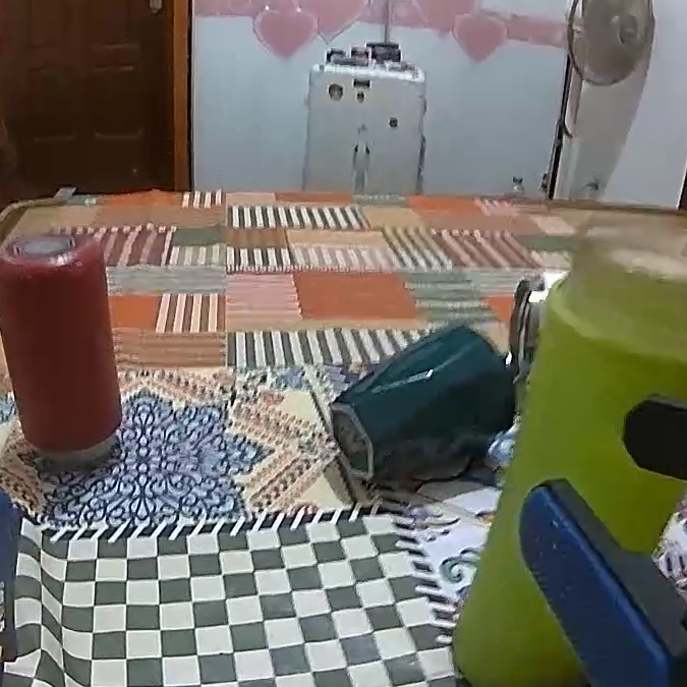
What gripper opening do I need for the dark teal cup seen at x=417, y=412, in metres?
0.101 m.
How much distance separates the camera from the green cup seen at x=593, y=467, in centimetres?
14.4 cm.
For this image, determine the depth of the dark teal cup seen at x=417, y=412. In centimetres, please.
30.0 cm.
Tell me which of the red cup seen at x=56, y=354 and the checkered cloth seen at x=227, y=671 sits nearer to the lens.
The checkered cloth.
